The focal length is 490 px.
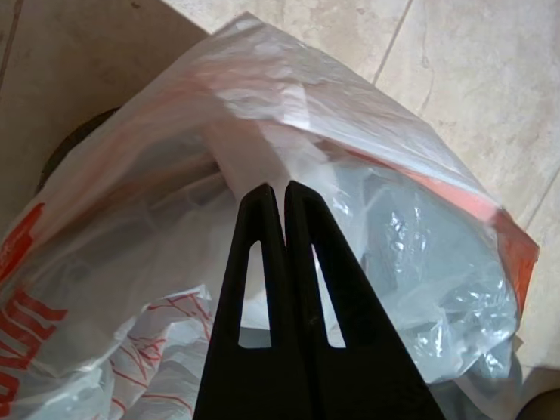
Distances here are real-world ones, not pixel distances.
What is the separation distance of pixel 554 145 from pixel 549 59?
10.9 centimetres

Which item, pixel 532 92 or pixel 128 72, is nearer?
pixel 128 72

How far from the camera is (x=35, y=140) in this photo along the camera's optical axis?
1.251ft

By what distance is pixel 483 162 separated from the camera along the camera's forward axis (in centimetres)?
59.5

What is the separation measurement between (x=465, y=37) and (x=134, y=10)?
1.084ft

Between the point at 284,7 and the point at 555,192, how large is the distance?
1.455ft

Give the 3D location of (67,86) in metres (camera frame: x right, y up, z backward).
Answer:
(-0.169, 0.098, -0.379)

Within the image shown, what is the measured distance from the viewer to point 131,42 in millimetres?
388

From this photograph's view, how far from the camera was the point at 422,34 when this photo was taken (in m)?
0.499

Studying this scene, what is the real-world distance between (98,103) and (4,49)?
77mm

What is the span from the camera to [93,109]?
1.286 feet

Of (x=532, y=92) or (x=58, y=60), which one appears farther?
(x=532, y=92)

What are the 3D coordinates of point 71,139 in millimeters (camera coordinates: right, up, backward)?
(-175, 59, -398)

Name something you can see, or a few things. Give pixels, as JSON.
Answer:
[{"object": "bin", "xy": [72, 143]}]

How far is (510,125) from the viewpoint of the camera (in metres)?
0.591

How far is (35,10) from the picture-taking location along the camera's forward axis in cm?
35.2

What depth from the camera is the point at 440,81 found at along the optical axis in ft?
1.731
